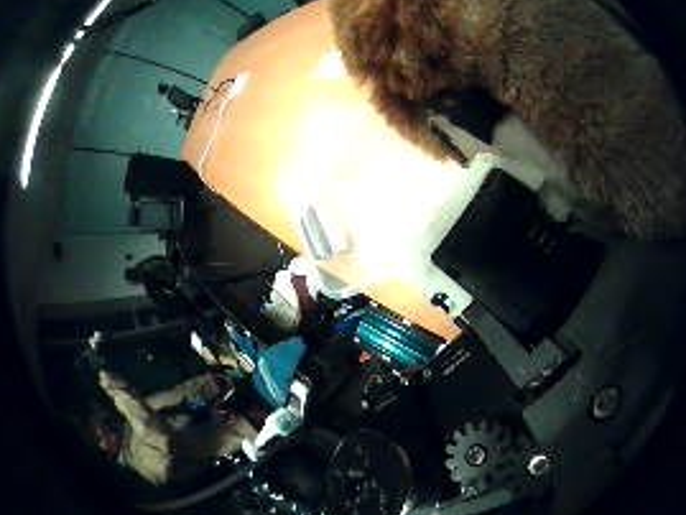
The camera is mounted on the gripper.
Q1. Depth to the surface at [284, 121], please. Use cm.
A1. 62.7

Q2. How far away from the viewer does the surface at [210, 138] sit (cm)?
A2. 100.9

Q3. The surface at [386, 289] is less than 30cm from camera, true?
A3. Nope

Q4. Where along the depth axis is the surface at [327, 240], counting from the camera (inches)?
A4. 16.3

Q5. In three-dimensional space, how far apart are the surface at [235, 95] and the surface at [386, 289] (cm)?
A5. 138.0

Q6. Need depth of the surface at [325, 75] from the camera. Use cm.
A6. 51.5

